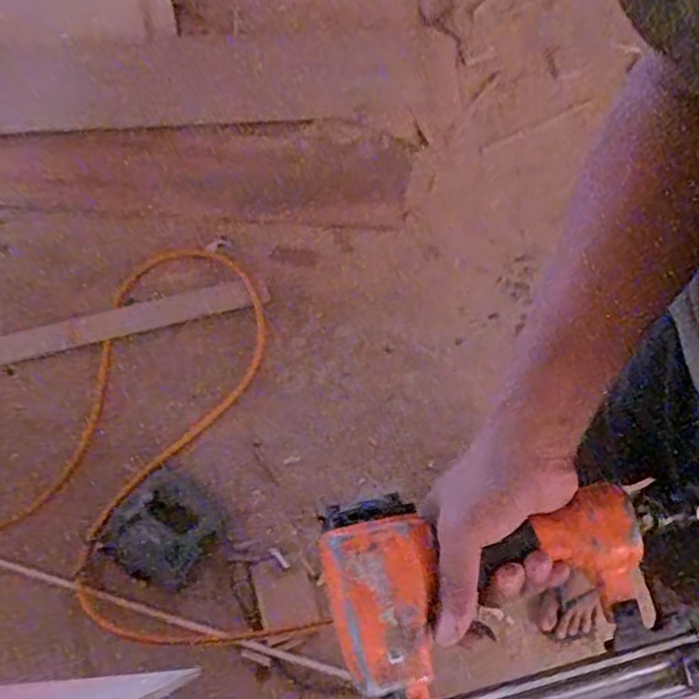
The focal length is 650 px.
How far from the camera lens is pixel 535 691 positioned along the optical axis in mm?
370

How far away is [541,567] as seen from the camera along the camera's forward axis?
0.380 meters

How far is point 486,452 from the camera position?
386 millimetres

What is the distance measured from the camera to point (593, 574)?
0.387 metres

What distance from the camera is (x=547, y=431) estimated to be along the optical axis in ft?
1.287

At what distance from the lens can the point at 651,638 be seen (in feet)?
1.273

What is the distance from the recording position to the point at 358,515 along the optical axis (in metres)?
0.377

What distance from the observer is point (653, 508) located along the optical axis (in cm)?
41.0
